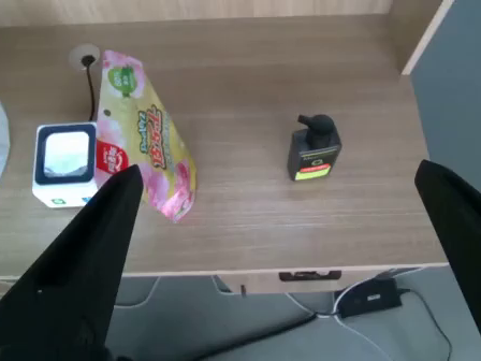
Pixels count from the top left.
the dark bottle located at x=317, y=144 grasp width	6 cm
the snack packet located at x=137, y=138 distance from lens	39 cm
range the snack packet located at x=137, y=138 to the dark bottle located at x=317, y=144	22 cm
